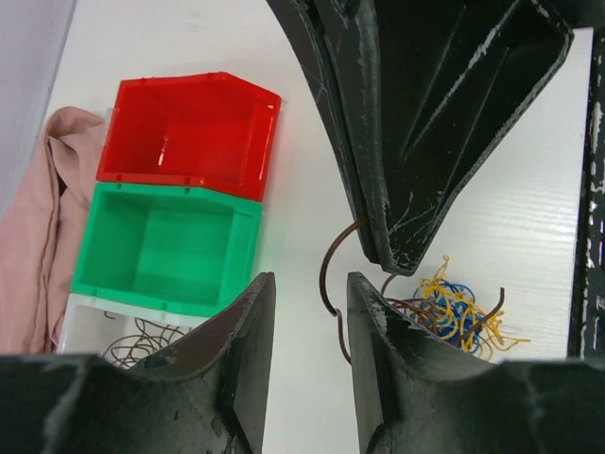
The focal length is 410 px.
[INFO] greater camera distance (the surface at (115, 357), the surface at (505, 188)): surface at (115, 357)
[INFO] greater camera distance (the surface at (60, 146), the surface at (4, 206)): surface at (4, 206)
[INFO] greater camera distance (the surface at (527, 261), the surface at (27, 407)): surface at (527, 261)
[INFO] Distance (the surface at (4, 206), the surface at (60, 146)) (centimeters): 19.3
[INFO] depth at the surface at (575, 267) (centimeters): 33.8
